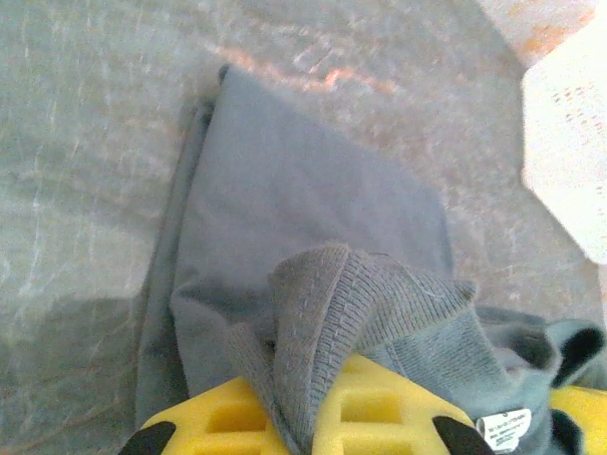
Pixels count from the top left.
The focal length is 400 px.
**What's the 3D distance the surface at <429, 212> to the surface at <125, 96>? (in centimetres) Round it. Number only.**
25

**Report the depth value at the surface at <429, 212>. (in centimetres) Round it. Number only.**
33

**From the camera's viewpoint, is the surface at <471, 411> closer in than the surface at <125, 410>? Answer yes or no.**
Yes.

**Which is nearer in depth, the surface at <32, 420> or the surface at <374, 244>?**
surface at <32, 420>

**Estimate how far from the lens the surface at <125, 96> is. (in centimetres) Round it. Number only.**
18

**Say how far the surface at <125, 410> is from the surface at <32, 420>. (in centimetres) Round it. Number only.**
3

